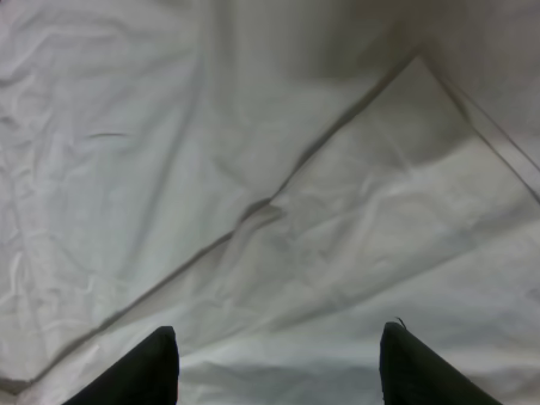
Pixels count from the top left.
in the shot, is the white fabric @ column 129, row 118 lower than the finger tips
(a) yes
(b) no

b

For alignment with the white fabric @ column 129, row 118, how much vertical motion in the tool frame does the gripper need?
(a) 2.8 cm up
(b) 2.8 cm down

a

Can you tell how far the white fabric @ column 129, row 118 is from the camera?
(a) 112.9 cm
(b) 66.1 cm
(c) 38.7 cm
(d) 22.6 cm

d

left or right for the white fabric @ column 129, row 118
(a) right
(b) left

b

